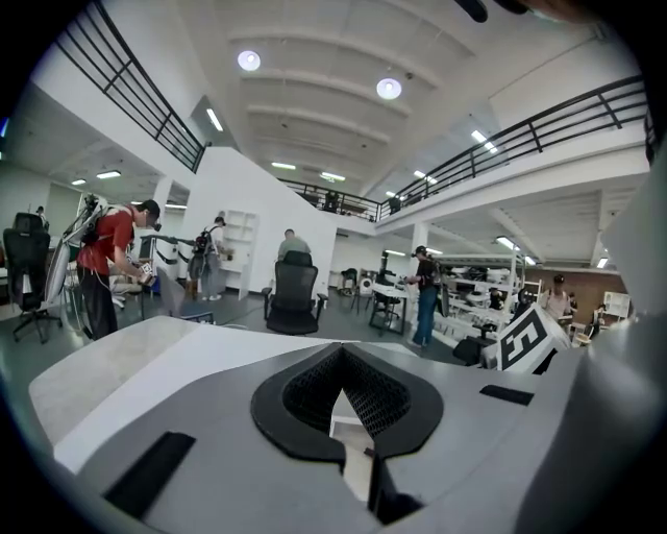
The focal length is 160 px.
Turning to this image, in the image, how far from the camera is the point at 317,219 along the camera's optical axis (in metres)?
3.720

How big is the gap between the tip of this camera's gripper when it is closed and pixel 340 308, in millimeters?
3867

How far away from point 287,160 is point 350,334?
312.79 inches

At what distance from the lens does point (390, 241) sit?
263.34 inches

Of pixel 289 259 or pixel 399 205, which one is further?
pixel 399 205

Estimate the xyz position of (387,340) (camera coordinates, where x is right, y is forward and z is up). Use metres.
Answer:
(0.805, 2.382, -1.205)

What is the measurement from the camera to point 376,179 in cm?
605.0

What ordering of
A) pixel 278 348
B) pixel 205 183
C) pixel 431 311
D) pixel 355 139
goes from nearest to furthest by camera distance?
pixel 278 348 → pixel 431 311 → pixel 205 183 → pixel 355 139

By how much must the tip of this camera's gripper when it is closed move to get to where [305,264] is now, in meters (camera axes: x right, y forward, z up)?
(-0.398, 1.783, 0.085)

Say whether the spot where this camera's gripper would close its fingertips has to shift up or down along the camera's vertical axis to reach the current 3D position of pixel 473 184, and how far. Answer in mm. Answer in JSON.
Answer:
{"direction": "up", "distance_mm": 1517}

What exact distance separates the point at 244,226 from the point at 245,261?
0.778 m

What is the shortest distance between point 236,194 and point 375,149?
5417 mm

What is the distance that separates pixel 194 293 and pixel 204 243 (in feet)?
3.498

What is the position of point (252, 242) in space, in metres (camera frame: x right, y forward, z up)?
(-1.889, 3.227, 0.545)

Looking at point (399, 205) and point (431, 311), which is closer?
point (431, 311)

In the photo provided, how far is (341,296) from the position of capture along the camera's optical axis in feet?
17.057

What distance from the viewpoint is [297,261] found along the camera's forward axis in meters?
1.859

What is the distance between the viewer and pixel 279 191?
11.183 ft

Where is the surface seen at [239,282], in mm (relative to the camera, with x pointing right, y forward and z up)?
(-2287, 3298, -351)

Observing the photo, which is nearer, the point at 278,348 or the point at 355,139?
the point at 278,348

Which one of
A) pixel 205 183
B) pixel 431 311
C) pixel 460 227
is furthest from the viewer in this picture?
pixel 460 227

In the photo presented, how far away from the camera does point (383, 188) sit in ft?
24.577

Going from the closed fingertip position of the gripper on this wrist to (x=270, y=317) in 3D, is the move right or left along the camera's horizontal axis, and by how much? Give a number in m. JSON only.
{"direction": "left", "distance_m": 0.684}

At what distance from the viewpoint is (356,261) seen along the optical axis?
6.357 m

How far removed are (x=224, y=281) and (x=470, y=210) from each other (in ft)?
17.510

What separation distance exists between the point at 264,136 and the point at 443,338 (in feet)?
28.741

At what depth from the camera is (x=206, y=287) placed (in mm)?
2525
